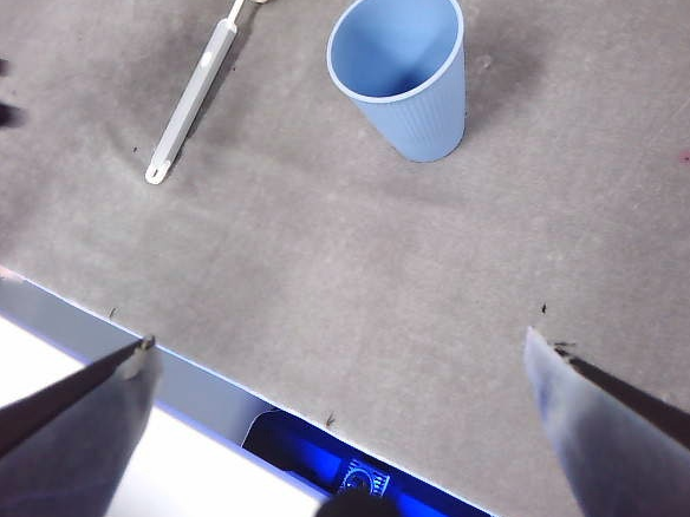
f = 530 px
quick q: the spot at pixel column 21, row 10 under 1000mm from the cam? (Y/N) Y
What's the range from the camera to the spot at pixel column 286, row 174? 442mm
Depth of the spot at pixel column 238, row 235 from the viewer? 440mm
